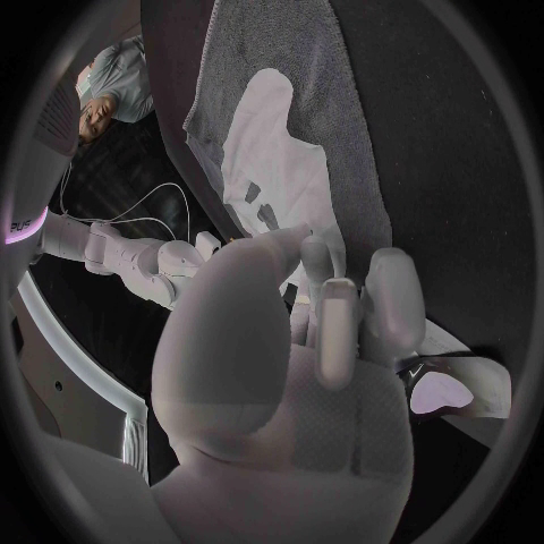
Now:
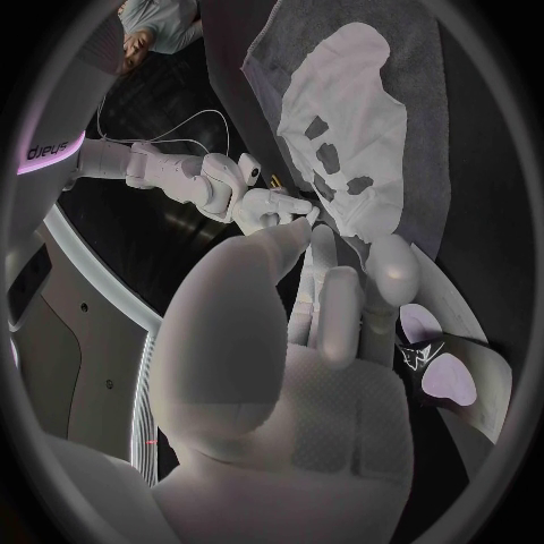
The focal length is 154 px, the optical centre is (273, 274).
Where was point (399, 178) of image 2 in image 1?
[334, 225]
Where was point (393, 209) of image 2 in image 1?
[337, 255]
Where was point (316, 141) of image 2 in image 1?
[255, 204]
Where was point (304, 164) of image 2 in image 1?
[252, 227]
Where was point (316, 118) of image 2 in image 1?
[251, 183]
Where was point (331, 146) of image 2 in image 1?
[267, 206]
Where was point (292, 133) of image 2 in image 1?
[236, 200]
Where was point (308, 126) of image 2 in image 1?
[247, 192]
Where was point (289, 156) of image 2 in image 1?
[239, 221]
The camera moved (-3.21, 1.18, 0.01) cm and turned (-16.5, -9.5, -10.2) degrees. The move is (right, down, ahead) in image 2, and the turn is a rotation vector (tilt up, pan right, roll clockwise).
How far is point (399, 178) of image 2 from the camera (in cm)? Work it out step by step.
Same point in image 1: (334, 225)
Lens distortion: too large to triangulate
Depth by eye: about 9.4 cm
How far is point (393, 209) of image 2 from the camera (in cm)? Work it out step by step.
Same point in image 1: (337, 255)
Lens distortion: too large to triangulate
Depth by eye: about 11.8 cm
